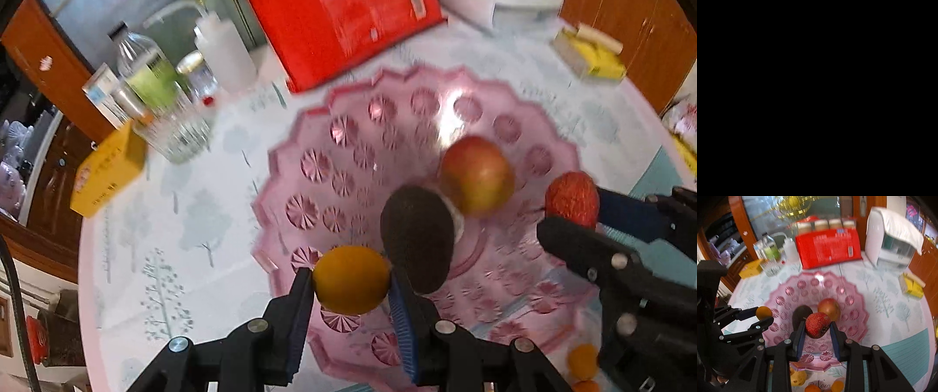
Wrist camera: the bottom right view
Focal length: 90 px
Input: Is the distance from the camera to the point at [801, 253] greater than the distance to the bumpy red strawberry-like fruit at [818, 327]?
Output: yes
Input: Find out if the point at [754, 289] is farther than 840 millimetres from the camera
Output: no
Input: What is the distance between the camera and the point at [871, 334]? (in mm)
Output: I'd estimate 222 millimetres.
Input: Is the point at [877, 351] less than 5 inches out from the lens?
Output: yes
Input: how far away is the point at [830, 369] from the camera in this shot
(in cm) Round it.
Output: It's roughly 19 centimetres from the lens.
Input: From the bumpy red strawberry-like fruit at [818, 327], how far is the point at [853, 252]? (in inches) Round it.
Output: It's about 15 inches.
